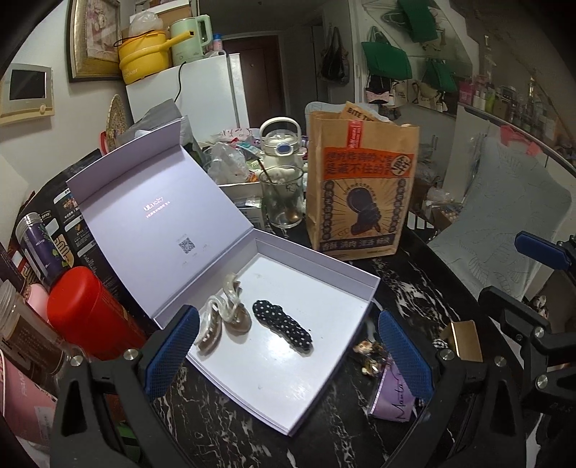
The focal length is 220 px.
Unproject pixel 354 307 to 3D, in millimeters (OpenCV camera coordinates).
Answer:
(99, 94, 303)

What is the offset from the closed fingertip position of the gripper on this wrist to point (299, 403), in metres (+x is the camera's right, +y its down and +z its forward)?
(0.015, 0.152, 0.080)

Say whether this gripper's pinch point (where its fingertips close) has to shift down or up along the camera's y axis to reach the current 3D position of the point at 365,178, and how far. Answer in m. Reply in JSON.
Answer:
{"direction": "up", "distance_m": 0.124}

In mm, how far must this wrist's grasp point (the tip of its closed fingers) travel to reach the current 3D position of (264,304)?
175

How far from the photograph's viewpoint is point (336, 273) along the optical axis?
31.8 centimetres

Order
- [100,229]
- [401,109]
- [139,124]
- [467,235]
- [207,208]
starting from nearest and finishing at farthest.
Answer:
[100,229] < [207,208] < [139,124] < [467,235] < [401,109]

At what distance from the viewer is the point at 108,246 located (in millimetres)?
242

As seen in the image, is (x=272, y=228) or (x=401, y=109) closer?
(x=272, y=228)

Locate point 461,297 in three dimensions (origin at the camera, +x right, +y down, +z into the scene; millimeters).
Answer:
(302, 92, 286)

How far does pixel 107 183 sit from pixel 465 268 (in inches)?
40.33

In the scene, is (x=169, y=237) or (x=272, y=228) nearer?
(x=169, y=237)

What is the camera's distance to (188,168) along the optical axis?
34.9cm

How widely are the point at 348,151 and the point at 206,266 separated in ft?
0.829

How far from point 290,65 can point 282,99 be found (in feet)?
2.304

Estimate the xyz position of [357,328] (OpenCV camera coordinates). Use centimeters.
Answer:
(8.5, 10.3, 24.4)

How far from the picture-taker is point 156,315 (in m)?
0.250

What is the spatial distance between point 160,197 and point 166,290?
14.7 centimetres

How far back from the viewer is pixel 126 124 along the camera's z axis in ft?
1.678

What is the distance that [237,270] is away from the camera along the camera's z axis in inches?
14.59

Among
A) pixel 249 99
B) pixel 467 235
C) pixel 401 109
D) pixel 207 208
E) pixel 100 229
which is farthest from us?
pixel 249 99

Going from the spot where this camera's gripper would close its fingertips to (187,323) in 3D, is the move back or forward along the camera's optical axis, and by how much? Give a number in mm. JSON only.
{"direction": "back", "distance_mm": 38}

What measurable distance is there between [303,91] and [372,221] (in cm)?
328.1

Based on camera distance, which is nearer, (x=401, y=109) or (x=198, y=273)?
(x=198, y=273)

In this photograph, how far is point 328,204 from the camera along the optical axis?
0.993 feet

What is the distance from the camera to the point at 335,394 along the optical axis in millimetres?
216

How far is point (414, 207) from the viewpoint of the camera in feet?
5.092

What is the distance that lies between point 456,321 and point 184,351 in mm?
364
